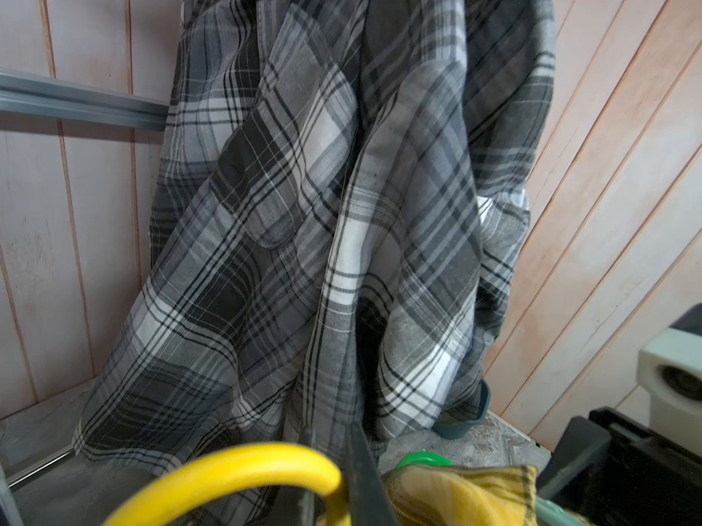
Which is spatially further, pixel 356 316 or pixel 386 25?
pixel 356 316

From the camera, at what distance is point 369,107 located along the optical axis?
0.502 feet

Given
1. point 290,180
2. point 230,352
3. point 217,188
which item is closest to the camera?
point 290,180

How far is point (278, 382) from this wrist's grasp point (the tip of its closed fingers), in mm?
144

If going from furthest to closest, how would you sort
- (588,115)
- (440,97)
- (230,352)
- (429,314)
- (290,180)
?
(588,115) > (230,352) > (290,180) > (429,314) > (440,97)

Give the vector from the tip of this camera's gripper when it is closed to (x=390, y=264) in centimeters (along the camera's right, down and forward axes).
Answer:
(2.7, -5.1, 6.4)

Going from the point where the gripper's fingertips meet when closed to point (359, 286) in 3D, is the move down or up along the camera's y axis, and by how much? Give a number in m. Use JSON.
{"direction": "up", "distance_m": 0.040}

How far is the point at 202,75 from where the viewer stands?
231 mm

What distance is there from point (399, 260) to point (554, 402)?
0.712m

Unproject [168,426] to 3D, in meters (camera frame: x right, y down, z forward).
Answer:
(-0.188, 0.157, 0.287)

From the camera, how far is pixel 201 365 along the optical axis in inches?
10.48

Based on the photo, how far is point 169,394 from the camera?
26.7 cm

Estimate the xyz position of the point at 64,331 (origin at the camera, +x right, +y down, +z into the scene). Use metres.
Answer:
(-0.394, 0.088, 0.375)

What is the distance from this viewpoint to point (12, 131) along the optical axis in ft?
0.900

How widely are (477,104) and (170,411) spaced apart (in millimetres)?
355

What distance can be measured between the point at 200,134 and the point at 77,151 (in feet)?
0.711

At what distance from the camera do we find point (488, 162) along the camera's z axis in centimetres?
18.8

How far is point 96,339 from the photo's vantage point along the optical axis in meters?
0.416

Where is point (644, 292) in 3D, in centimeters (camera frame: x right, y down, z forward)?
(51.7, 5.0, 55.9)

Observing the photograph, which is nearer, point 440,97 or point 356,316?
point 440,97

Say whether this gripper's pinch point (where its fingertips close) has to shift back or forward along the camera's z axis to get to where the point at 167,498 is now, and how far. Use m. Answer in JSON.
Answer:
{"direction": "back", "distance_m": 0.043}

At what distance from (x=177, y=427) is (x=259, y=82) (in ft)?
1.036

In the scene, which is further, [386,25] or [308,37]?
[308,37]

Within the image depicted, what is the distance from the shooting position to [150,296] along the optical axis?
0.776 feet

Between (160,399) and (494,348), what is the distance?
66.1 centimetres

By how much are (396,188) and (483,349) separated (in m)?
0.189

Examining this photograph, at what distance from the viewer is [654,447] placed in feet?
0.581
